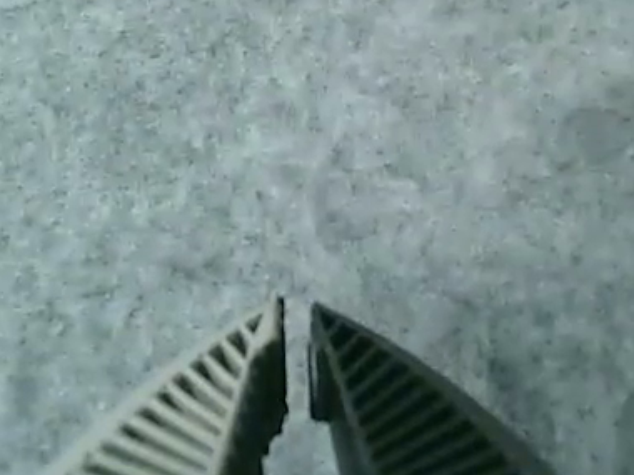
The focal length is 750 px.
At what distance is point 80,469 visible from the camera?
0.092m

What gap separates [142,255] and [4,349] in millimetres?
38

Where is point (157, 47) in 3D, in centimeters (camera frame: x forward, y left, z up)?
(19.6, 4.1, 4.9)

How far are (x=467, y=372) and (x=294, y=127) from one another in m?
0.071

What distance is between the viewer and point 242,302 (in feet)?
0.579

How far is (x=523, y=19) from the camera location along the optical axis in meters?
0.180

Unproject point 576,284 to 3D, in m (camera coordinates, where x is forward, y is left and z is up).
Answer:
(0.164, -0.057, -0.010)

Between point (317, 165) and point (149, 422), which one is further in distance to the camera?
point (317, 165)

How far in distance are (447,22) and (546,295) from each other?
2.82 inches

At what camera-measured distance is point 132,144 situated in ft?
0.627

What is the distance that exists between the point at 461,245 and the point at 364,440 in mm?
83

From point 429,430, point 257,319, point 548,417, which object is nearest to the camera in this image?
point 429,430

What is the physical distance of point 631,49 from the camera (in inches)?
6.84

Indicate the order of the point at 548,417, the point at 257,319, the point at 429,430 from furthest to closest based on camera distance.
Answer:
the point at 548,417 → the point at 257,319 → the point at 429,430

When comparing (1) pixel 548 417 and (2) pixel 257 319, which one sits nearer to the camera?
(2) pixel 257 319

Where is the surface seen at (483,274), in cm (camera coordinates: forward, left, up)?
(16.8, -3.7, -0.8)

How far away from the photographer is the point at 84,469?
9.2 centimetres

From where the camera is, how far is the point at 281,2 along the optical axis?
0.630 feet

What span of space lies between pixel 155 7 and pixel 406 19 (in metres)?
0.066

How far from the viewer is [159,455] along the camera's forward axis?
9.2cm

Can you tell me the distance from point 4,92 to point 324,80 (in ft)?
0.277

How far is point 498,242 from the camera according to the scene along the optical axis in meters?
0.169

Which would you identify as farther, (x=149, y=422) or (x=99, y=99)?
(x=99, y=99)
